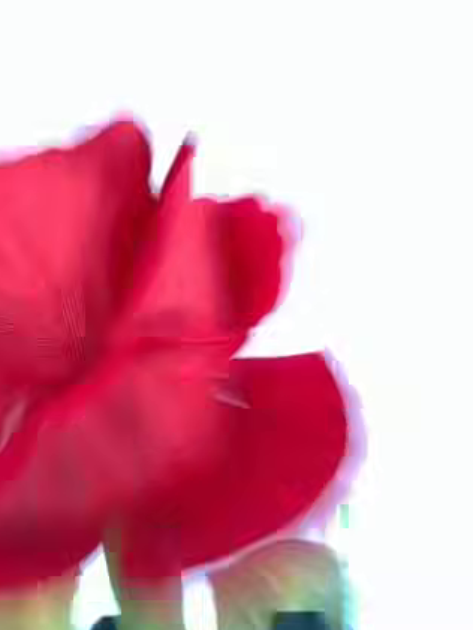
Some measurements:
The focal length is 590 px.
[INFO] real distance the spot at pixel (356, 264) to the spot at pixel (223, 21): 14.6 centimeters
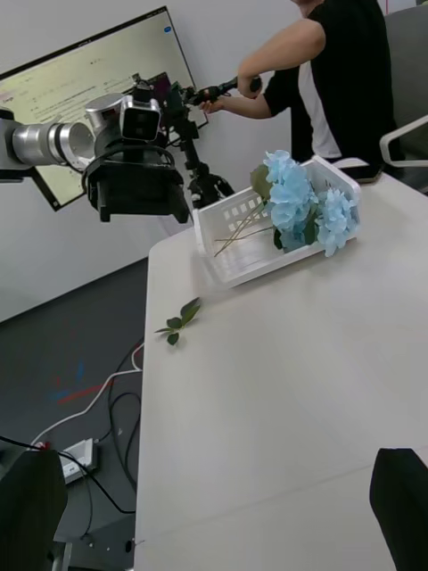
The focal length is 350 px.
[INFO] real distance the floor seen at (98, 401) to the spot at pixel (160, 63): 191.5 centimeters
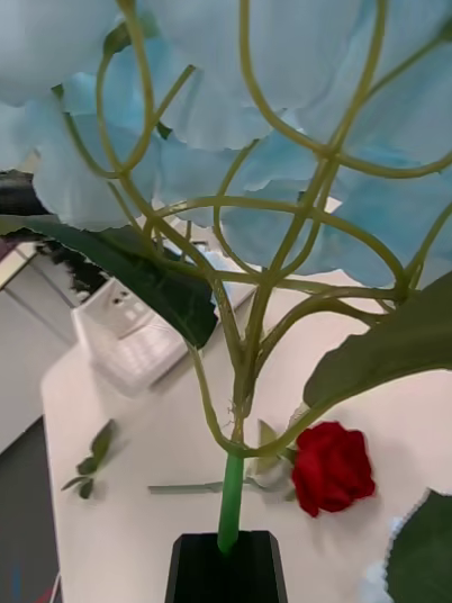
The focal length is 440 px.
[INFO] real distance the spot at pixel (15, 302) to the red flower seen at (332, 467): 227.6 centimeters
